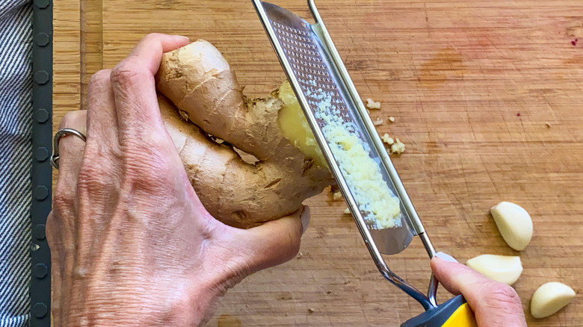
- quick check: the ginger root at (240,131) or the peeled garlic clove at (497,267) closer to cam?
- the ginger root
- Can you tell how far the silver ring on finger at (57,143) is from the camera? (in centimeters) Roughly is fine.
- 30 cm
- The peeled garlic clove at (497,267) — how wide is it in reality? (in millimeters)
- 13 mm
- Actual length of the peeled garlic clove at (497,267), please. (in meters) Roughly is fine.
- 0.03 m
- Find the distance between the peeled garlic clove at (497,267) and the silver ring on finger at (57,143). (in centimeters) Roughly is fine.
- 23 cm
